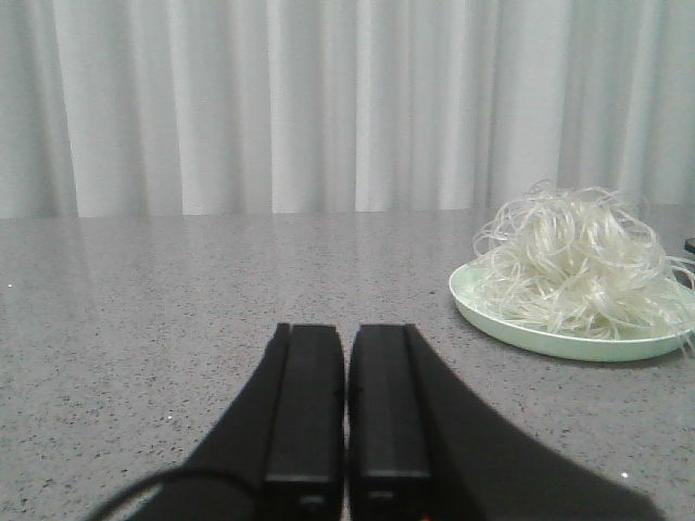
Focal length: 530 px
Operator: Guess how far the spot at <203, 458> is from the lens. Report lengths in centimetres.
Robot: The camera is 7.2 centimetres from the spot at <203, 458>.
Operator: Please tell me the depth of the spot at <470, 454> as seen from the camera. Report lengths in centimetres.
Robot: 6.9 centimetres or so.
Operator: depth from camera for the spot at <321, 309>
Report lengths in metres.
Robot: Depth: 0.448 metres.
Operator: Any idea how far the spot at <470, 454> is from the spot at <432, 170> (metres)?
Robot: The distance is about 0.766 metres.
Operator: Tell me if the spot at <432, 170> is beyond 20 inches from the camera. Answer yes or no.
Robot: Yes.
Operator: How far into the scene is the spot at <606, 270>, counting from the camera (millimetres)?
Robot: The camera is 367 millimetres from the spot at <606, 270>.
